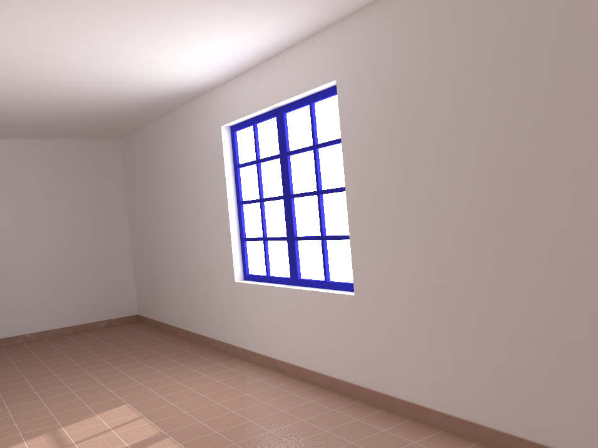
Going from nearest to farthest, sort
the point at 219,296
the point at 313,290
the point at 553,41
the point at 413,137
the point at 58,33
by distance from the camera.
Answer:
1. the point at 553,41
2. the point at 413,137
3. the point at 58,33
4. the point at 313,290
5. the point at 219,296

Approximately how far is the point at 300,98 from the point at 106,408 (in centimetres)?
267

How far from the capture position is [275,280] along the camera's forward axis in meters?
4.69

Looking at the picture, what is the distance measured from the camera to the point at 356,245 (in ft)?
11.9

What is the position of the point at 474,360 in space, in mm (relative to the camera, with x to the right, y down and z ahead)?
(920, 718, 2903)

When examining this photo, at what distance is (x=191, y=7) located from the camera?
3.13 metres

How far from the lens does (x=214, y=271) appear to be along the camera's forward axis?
5.45 meters

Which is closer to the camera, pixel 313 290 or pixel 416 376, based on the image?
pixel 416 376

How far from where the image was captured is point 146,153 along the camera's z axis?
22.2 feet

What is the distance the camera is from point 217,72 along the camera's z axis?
4.57 metres

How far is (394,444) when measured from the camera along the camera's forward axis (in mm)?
2981

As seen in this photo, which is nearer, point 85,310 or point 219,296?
point 219,296

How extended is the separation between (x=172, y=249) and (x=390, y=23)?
13.0 feet

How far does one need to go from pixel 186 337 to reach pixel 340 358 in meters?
2.80

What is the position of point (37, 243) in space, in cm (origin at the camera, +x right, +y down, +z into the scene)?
(-326, 25, 693)

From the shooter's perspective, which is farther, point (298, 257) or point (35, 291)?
point (35, 291)

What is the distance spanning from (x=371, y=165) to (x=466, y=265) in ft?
2.95

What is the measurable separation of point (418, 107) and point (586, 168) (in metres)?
1.01

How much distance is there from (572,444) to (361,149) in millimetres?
1969

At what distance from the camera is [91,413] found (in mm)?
3936

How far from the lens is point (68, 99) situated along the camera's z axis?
505cm

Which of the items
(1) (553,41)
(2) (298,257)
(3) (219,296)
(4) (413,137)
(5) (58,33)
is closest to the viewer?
(1) (553,41)

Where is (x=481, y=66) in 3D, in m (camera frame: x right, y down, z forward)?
(0.90, -0.77, 2.72)
